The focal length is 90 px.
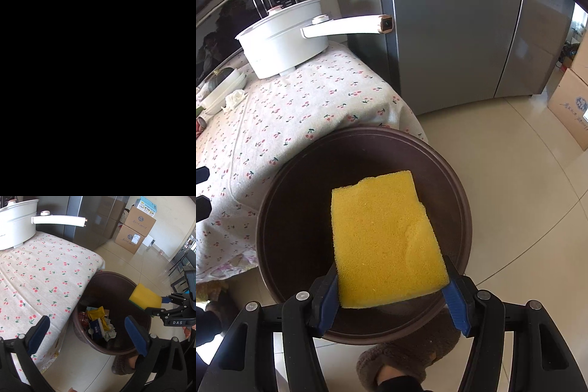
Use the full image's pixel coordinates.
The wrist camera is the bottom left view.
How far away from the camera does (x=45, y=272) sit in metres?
0.20

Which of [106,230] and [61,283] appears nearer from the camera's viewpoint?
[61,283]

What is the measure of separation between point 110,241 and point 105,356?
120.0cm

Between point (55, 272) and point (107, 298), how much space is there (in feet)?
0.88

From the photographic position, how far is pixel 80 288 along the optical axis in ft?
0.66

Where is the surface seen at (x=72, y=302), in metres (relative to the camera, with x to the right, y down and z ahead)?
(-0.050, 0.018, 0.180)

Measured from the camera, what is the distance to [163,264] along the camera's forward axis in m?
1.56

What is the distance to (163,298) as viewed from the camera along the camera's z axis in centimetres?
21.6

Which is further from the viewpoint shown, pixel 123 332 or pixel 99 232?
pixel 99 232

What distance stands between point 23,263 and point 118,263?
804mm

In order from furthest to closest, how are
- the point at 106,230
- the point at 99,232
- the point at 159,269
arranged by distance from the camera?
the point at 159,269 > the point at 106,230 > the point at 99,232

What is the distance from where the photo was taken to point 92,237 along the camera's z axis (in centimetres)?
58.1

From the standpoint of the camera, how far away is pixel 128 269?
0.86 meters

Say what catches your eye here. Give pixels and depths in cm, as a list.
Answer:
- desk [30,280]: 17.1 cm

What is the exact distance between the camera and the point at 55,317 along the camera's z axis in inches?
5.91

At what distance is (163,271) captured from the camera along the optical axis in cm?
132.7

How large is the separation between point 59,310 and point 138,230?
121.7 cm

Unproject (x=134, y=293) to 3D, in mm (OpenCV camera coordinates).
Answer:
(90, 0, 218)
